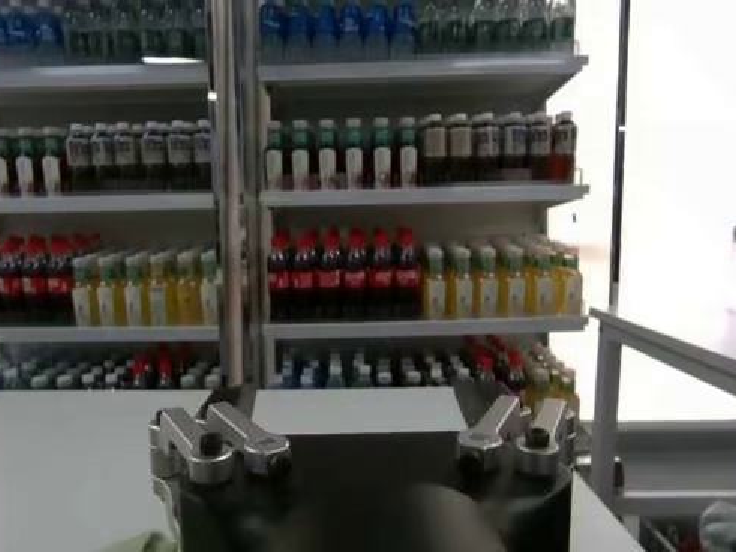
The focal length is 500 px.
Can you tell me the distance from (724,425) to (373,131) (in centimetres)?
193.3

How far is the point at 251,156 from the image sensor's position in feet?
4.30

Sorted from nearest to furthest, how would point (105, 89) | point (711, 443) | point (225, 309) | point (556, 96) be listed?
point (225, 309) < point (105, 89) < point (556, 96) < point (711, 443)

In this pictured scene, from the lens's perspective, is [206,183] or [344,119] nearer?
[206,183]

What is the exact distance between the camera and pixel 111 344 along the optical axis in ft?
5.17

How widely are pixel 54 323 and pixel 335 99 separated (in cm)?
105.5

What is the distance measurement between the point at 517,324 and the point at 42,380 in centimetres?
133.3

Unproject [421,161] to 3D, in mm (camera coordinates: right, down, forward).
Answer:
(146, -313, 1372)

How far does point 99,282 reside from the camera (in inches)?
53.13

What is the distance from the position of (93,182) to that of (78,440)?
3.466ft

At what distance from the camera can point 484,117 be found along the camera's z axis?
53.19 inches

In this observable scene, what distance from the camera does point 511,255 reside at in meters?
1.35

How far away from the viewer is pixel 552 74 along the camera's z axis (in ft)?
4.49

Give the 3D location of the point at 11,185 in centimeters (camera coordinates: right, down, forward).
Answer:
(-99.9, -25.4, 134.1)

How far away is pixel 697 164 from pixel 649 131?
223 millimetres

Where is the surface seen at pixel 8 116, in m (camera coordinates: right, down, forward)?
(-1.206, -0.535, 1.606)

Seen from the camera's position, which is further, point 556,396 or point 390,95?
point 390,95

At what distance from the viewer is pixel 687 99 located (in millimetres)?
1846

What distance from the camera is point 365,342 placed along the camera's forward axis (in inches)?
62.74

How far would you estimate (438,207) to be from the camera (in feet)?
5.46

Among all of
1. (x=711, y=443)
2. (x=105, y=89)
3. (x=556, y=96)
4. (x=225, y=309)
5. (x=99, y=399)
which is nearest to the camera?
(x=99, y=399)

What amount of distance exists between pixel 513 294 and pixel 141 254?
1.04 m

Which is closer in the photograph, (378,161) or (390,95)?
(378,161)
